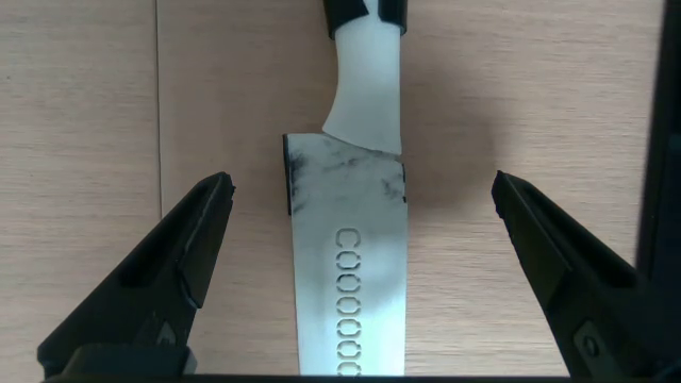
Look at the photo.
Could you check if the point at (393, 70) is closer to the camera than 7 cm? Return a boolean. false
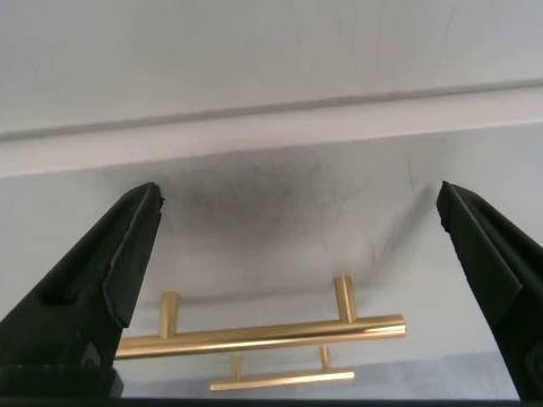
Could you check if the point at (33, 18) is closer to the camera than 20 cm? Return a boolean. true
